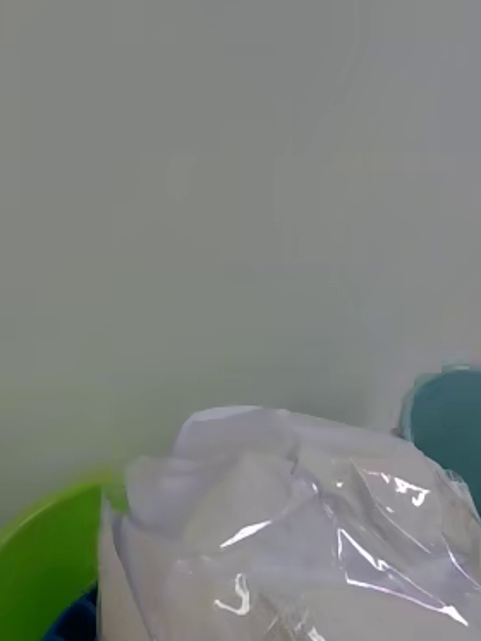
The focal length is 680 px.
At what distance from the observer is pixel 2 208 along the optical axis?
24.2 cm

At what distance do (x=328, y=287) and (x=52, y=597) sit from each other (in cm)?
22.3

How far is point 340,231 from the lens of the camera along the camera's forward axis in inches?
14.26

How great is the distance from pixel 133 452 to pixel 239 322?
0.306 ft

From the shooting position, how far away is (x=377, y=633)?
88 mm

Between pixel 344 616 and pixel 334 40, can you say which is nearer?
pixel 344 616

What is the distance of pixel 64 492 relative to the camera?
224mm

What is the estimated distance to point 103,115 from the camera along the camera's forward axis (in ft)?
0.799

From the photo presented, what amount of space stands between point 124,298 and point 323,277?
0.126 m

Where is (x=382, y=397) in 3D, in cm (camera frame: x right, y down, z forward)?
(11.1, 6.1, 52.0)

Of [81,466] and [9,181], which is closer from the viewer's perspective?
[9,181]

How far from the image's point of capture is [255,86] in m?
0.274

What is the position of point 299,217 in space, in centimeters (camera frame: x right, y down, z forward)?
(3.0, -5.0, 33.7)

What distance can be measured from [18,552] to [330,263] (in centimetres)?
22.7

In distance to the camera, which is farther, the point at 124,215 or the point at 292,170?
the point at 292,170

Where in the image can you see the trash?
(306,631)

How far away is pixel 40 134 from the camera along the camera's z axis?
9.24 inches

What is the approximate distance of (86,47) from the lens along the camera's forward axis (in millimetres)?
226
